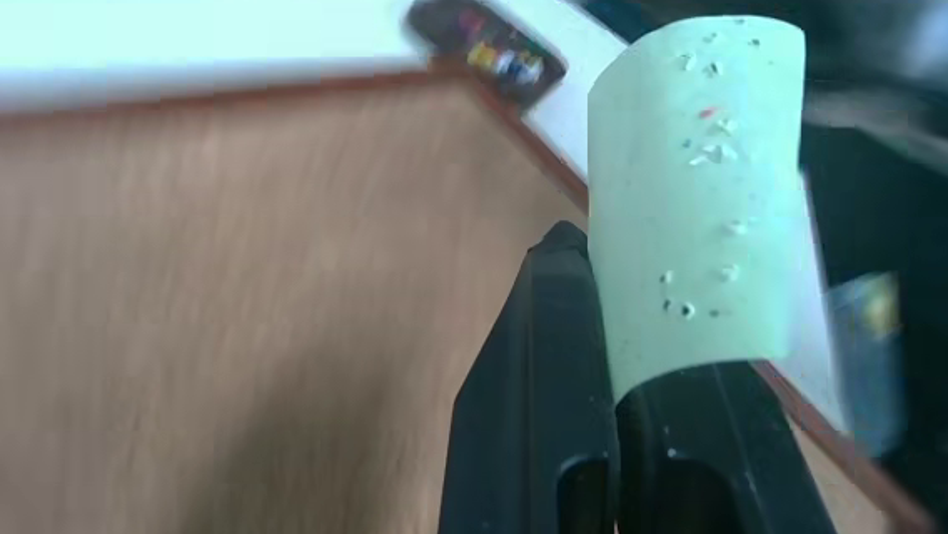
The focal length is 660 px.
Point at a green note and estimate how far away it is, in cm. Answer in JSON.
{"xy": [695, 110], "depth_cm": 7.7}
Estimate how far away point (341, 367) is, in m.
0.170
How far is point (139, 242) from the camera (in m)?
0.162
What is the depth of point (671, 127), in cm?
7.7
